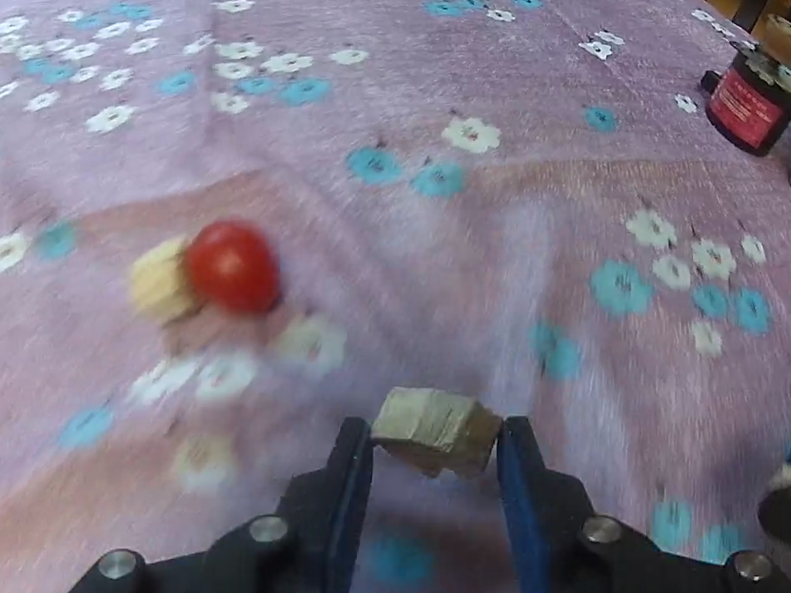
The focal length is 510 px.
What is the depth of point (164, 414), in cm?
13.5
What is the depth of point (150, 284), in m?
0.143
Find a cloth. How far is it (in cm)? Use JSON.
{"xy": [483, 170], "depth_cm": 21.7}
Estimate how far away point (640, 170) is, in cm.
24.2
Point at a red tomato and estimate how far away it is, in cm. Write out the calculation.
Location: (229, 261)
Opposite edges: (231, 221), (231, 312)
Size in pixels = 312 - 221 = 91 px
Actual size ≈ 2.8 cm
Distance = focal length · actual size / size in pixels = 510 · 2.8 / 91 = 15.7 cm
